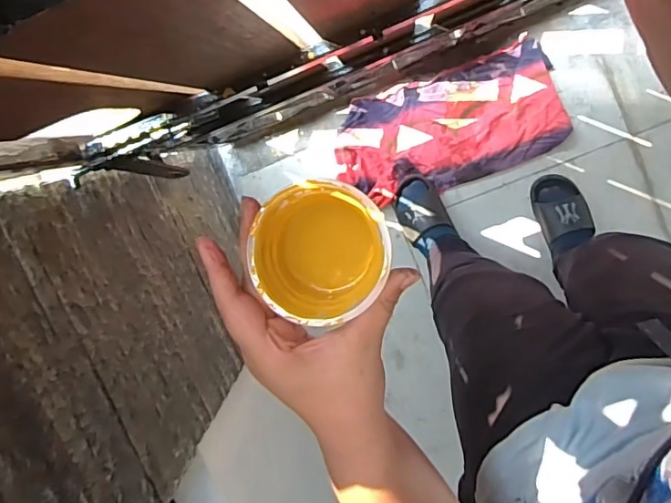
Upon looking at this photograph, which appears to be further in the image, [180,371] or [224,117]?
[224,117]

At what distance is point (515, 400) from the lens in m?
0.618

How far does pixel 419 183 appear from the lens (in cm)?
126.9

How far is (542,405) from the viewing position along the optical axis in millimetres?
592

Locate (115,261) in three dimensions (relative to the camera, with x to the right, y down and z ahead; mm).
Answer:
(-329, 10, 821)

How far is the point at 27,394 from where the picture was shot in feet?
1.974

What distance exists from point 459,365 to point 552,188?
2.293 ft

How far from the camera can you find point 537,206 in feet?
4.167

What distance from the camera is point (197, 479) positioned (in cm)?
93.6

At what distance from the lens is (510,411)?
61.6cm

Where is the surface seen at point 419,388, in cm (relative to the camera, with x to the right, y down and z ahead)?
(22.5, 34.9, 145.2)

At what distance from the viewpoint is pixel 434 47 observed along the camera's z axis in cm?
111.6

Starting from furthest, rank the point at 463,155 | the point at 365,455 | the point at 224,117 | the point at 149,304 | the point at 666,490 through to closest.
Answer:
the point at 463,155, the point at 224,117, the point at 149,304, the point at 365,455, the point at 666,490

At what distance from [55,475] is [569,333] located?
1.951 feet

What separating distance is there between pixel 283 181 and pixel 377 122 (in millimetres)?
285

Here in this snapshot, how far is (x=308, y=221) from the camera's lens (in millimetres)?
362

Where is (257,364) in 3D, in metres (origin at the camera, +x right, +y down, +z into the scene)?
(-0.047, 0.067, 0.344)

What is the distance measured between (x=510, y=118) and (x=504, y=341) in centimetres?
73.9

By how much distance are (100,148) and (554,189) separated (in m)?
0.995

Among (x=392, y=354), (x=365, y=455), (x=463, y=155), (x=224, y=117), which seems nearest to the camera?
(x=365, y=455)

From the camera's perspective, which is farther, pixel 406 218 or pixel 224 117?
pixel 406 218

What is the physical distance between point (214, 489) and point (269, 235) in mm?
720

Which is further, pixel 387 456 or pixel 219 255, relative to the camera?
pixel 387 456
